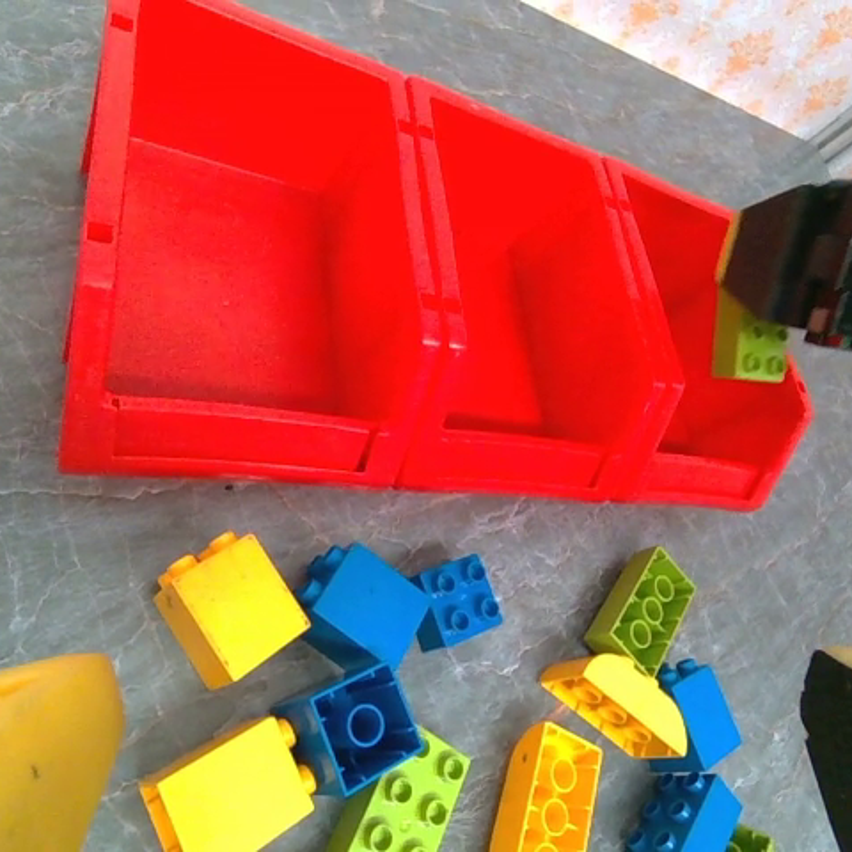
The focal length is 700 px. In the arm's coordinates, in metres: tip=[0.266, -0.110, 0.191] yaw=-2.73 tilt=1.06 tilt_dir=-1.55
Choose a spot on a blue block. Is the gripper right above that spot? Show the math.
Blue block: pixel (462, 599)
Going straight down, the gripper lands at: (154, 753)
Error right in the image ≈ 0.107 m
Error up in the image ≈ 0.061 m
Image right, in the arm's axes = (cos(yaw), sin(yaw)) = (cos(-2.73), sin(-2.73)) = (-0.916, -0.400)
Image up, in the arm's axes = (-sin(yaw), cos(yaw)) = (0.400, -0.916)
Move = error right × image right + error up × image up = 0.107 × (-0.916, -0.400) + 0.061 × (0.400, -0.916) = (-0.074, -0.099) m
Goal = tip + move = (0.266, -0.110) + (-0.074, -0.099) = (0.192, -0.209) m
Distance to move = √((-0.074)² + (-0.099)²) = 0.124 m
Lined up (within 0.02 m)? 0.124 ≥ 0.02, so no
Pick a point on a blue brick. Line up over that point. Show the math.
Blue brick: pixel (691, 815)
Going straight down, the gripper lands at: (154, 753)
Error right in the image ≈ 0.217 m
Error up in the image ≈ -0.020 m
Image right, in the arm's axes = (cos(yaw), sin(yaw)) = (cos(-2.73), sin(-2.73)) = (-0.916, -0.400)
Image up, in the arm's axes = (-sin(yaw), cos(yaw)) = (0.400, -0.916)
Move = error right × image right + error up × image up = 0.217 × (-0.916, -0.400) + (-0.020) × (0.400, -0.916) = (-0.207, -0.068) m
Goal = tip + move = (0.266, -0.110) + (-0.207, -0.068) = (0.059, -0.178) m
Distance to move = √((-0.207)² + (-0.068)²) = 0.218 m
Lined up already (within 0.02 m)? 0.218 ≥ 0.02, so no
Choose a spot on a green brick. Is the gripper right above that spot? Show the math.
Green brick: pixel (636, 625)
Going straight down, the gripper lands at: (154, 753)
Error right in the image ≈ 0.208 m
Error up in the image ≈ 0.061 m
Image right, in the arm's axes = (cos(yaw), sin(yaw)) = (cos(-2.73), sin(-2.73)) = (-0.916, -0.400)
Image up, in the arm's axes = (-sin(yaw), cos(yaw)) = (0.400, -0.916)
Move = error right × image right + error up × image up = 0.208 × (-0.916, -0.400) + 0.061 × (0.400, -0.916) = (-0.166, -0.139) m
Goal = tip + move = (0.266, -0.110) + (-0.166, -0.139) = (0.100, -0.249) m
Distance to move = √((-0.166)² + (-0.139)²) = 0.217 m
Lined up (within 0.02 m)? 0.217 ≥ 0.02, so no
